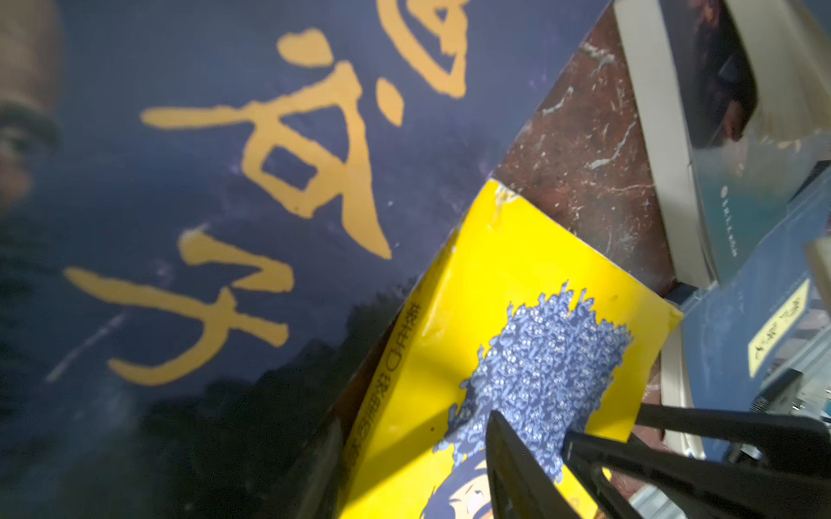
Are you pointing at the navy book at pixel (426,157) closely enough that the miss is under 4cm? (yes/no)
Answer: No.
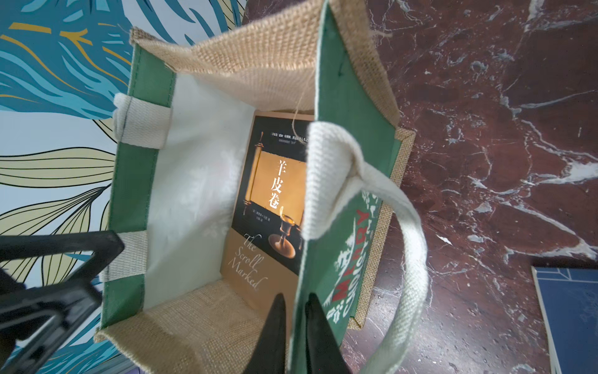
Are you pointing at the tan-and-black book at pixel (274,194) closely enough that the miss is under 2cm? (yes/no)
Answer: No.
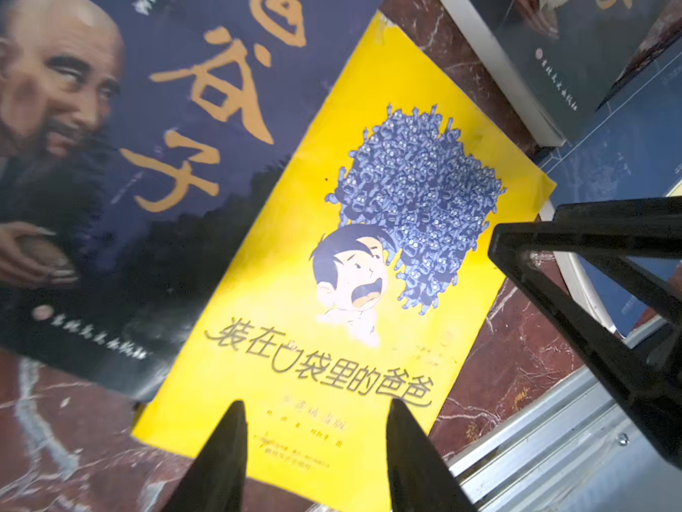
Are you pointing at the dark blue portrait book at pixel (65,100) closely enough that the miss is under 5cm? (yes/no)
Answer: No.
